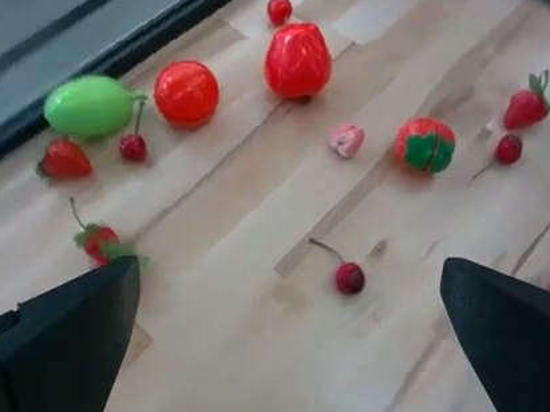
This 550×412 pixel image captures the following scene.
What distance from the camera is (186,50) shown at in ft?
1.366

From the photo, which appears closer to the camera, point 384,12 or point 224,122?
point 224,122

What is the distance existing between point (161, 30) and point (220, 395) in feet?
1.075

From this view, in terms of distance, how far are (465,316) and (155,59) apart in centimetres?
38.6

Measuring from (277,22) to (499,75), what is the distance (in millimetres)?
217

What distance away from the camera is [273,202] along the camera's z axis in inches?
13.76

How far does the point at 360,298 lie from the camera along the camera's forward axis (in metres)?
0.319

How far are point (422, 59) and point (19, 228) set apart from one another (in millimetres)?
388

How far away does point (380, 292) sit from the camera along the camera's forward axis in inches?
12.64

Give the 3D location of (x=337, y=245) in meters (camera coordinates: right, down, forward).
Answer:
(0.048, 0.030, 0.335)

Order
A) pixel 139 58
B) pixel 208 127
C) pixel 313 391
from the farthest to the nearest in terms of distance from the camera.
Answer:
pixel 139 58
pixel 208 127
pixel 313 391

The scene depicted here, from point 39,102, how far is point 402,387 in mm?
371

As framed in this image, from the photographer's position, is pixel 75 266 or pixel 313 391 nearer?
pixel 313 391

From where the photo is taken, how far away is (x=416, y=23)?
43.9cm

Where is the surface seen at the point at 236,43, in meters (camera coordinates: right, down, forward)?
(-0.038, -0.160, 0.421)

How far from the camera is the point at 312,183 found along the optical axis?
1.174 feet

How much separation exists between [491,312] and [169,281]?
26.3 cm

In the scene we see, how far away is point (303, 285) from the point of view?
0.322 meters

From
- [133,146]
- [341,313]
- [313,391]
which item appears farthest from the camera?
[133,146]

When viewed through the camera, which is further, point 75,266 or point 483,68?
point 483,68

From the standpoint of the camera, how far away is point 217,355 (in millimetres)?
299

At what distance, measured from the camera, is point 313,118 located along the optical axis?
38.6 centimetres

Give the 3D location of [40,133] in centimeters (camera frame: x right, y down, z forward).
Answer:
(-20.8, -6.5, 37.2)
